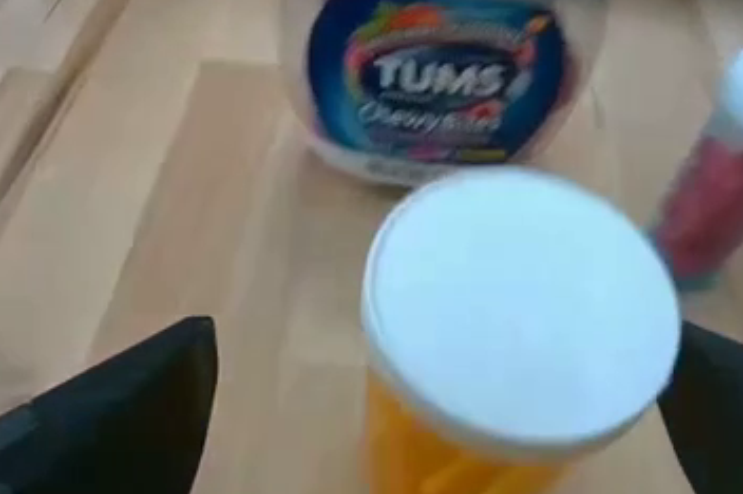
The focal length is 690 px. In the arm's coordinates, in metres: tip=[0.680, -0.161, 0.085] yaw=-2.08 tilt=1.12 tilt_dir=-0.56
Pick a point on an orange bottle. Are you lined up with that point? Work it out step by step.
Orange bottle: pixel (507, 359)
Going straight down, the gripper lands at: (438, 346)
Offset right in the image ≈ 0.006 m
Offset up in the image ≈ -0.013 m
Image right, in the arm's axes = (cos(yaw), sin(yaw)) = (cos(-2.08), sin(-2.08)) = (-0.487, -0.873)
Image up, in the arm's axes = (-sin(yaw), cos(yaw)) = (0.873, -0.487)
Move = offset right × image right + offset up × image up = 0.006 × (-0.487, -0.873) + (-0.013) × (0.873, -0.487) = (-0.014, 0.001) m
New position = tip + move = (0.680, -0.161) + (-0.014, 0.001) = (0.666, -0.160) m
Length of the move = √((-0.014)² + 0.001²) = 0.014 m
Lined up (within 0.02 m)? 0.014 < 0.02, so yes
